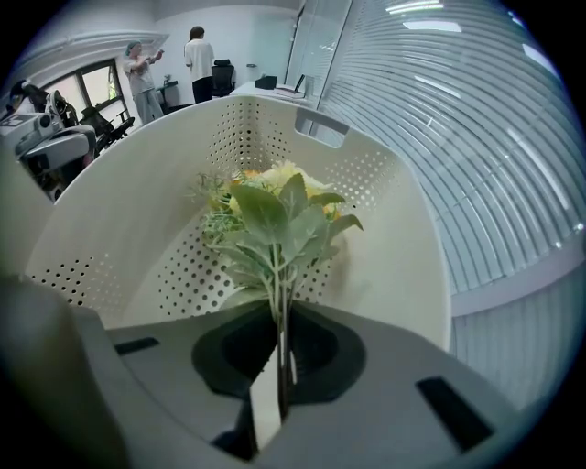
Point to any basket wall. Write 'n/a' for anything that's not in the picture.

x=385, y=247

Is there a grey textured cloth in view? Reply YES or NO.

NO

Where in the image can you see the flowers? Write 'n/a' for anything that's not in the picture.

x=275, y=214

